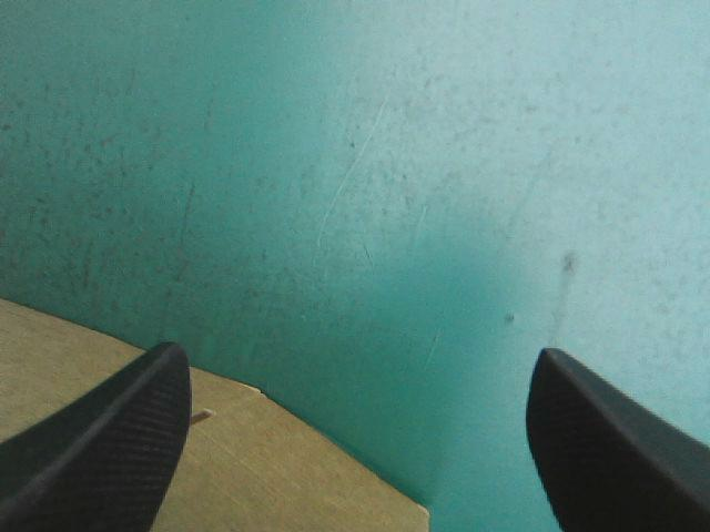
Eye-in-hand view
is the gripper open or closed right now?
it's open

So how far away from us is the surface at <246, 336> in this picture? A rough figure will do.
approximately 11 inches

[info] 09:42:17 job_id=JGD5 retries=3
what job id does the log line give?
JGD5

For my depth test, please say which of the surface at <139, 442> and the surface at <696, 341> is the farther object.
the surface at <696, 341>

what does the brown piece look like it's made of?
cardboard, by the look of it

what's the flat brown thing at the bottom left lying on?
it's lying on a scuffed teal surface.

